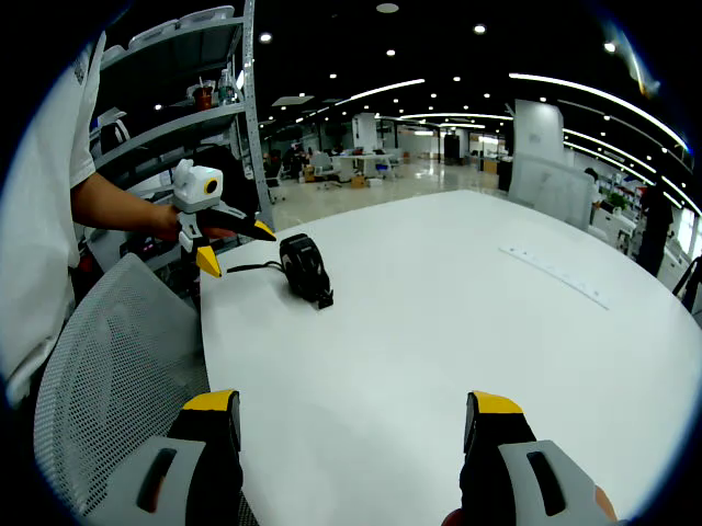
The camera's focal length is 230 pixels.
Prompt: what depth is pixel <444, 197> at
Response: approximately 85.5 cm

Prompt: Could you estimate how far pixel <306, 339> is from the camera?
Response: approximately 28.0 cm

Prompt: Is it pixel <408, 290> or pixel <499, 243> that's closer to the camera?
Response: pixel <408, 290>

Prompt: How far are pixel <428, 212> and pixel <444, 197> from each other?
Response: approximately 23.6 cm

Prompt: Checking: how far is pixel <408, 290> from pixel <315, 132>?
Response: approximately 638.5 cm

